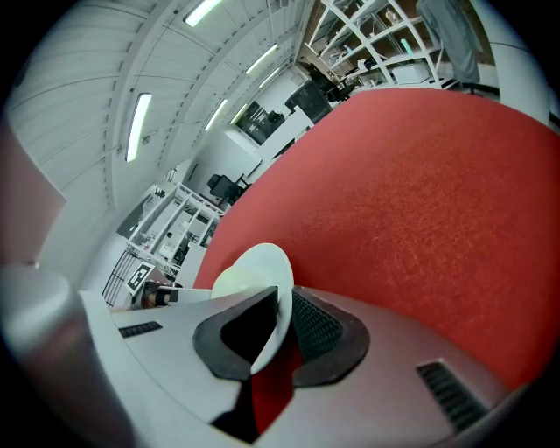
What's the as-the-crow-flies distance from pixel (209, 150) to pixel (170, 263) in m? Answer: Approximately 4.75 meters.
What's the as-the-crow-flies distance from pixel (353, 263) to pixel (322, 113) in m? Answer: Approximately 2.11 meters.
What's the as-the-crow-flies distance from pixel (393, 192) to pixel (225, 157) in m? Answer: Approximately 6.04 meters.
ok so pixel (170, 263) and pixel (209, 150), which one is further away from the camera in this shot Answer: Pixel (209, 150), it's more distant.
At what distance from the camera does pixel (322, 113) appear in m? Answer: I'd say 1.45 meters.
Determine the additional camera distance of pixel (225, 157) over pixel (237, 207). [m] Answer: Approximately 4.37 meters.
If I'm looking through this camera, how far away is pixel (393, 192) in m? Answer: Maybe 0.09 meters.
Say whether pixel (353, 263) is located less than 0.06 meters from the camera that shot this. Return a boolean. Answer: False
